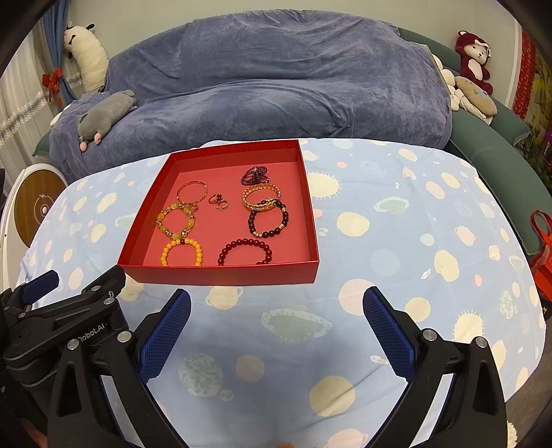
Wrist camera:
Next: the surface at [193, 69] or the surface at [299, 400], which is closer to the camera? the surface at [299, 400]
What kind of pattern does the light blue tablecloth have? It has scattered rounded spots in cream, white and pale green.
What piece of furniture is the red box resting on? a table
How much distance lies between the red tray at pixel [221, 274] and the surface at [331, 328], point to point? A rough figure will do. roughly 130 millimetres
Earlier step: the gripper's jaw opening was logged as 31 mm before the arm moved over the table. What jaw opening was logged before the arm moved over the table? 31 mm
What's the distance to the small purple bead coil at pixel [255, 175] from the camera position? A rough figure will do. roughly 340 millimetres
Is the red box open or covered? The red box is open at the top, with its contents showing.
